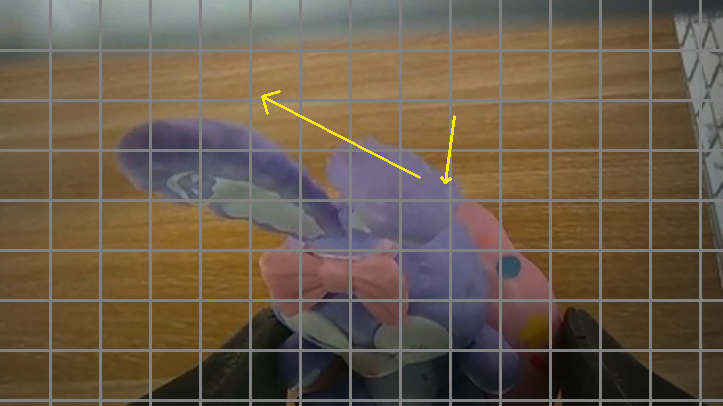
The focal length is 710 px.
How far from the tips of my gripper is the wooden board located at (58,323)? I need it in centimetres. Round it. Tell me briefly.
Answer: I estimate 11 centimeters.
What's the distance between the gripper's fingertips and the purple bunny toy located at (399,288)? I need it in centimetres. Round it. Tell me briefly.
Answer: About 4 centimeters.
